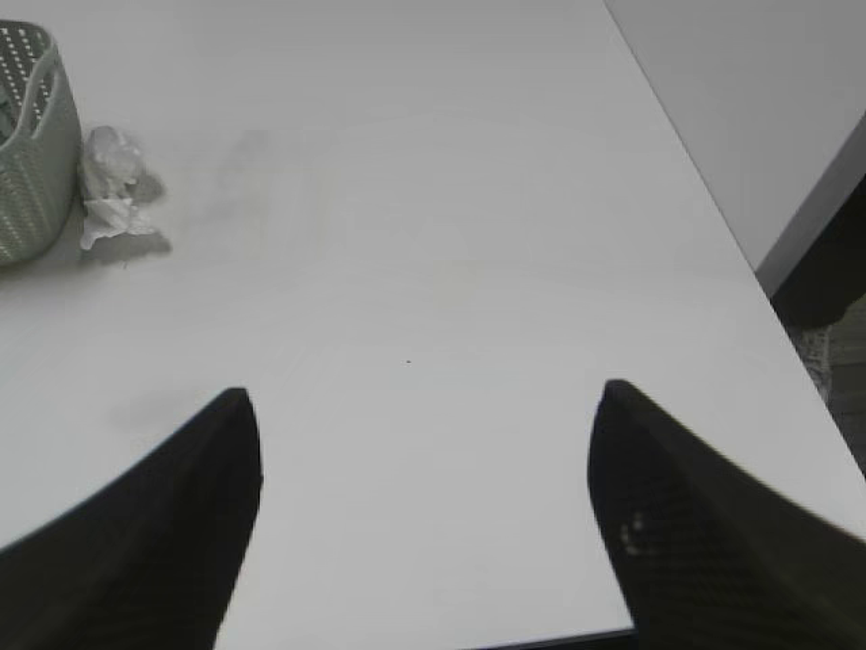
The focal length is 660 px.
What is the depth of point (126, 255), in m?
0.435
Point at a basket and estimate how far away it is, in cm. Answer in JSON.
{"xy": [25, 163], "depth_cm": 36.7}
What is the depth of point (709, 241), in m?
0.470
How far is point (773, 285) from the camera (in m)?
0.456
